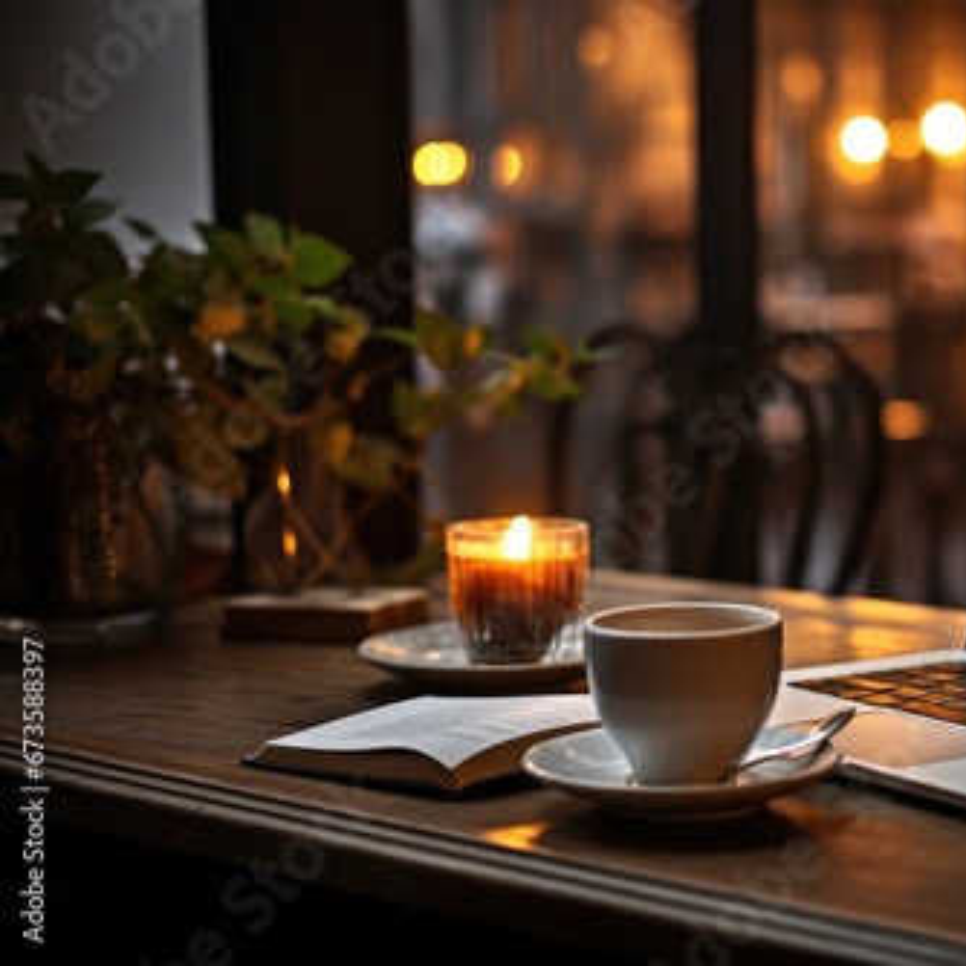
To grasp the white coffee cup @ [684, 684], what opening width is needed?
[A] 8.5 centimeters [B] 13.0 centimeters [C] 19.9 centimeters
[A]

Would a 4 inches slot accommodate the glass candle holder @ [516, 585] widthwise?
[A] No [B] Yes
[B]

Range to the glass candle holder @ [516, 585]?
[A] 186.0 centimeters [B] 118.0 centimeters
[A]

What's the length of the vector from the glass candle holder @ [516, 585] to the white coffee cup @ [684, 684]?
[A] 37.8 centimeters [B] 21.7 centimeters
[A]

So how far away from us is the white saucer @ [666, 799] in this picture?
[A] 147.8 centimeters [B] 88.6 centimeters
[A]

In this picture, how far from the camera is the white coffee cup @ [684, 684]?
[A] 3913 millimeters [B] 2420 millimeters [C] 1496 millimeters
[C]

